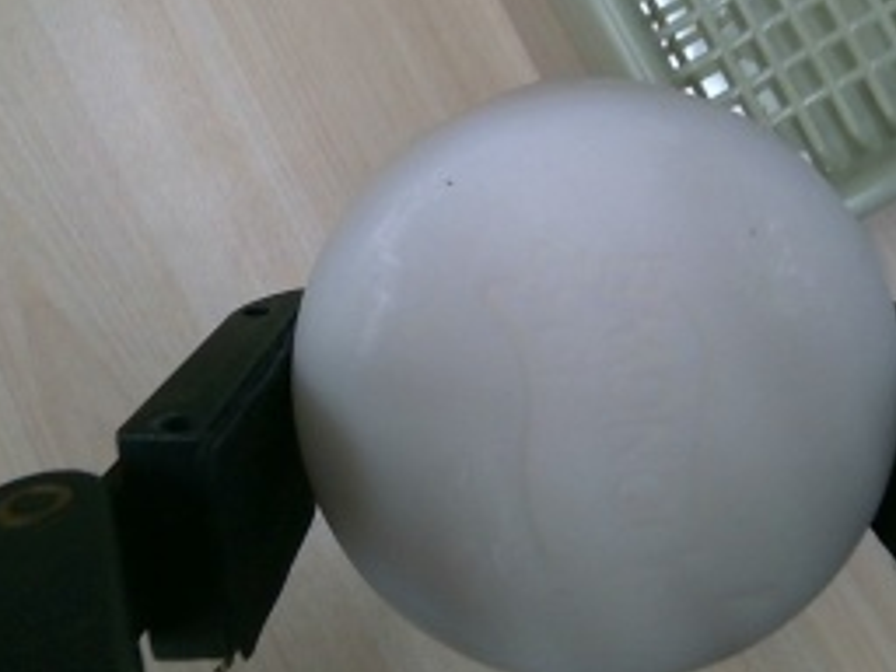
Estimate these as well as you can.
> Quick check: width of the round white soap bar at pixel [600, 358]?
6.0 centimeters
